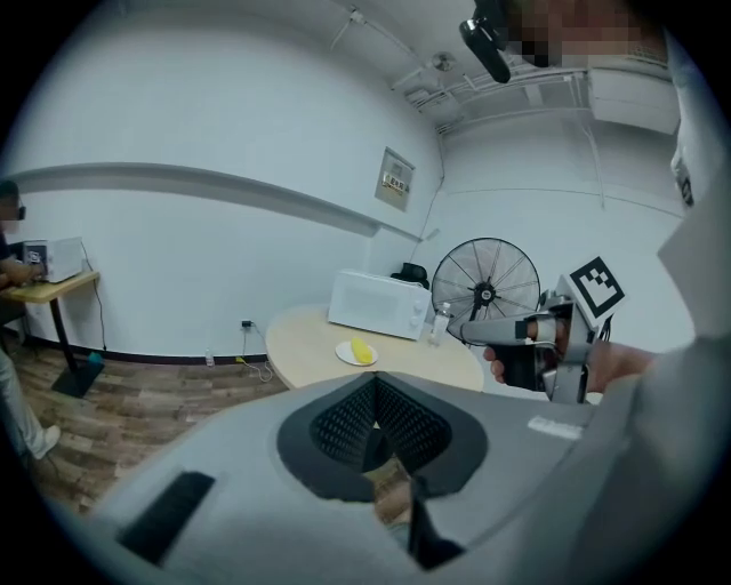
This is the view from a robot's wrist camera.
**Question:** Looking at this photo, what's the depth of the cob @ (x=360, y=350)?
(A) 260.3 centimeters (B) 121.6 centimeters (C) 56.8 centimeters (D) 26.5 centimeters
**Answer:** C

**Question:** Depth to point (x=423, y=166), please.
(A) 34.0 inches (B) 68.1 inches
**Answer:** B

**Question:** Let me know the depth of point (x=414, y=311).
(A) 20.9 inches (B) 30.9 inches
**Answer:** B

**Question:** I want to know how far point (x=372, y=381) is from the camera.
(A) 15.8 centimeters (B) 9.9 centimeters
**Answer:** B

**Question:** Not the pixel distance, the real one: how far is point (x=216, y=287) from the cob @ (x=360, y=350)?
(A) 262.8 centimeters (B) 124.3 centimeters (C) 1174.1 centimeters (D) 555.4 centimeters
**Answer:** B

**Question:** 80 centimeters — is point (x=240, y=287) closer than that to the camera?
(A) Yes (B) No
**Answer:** B

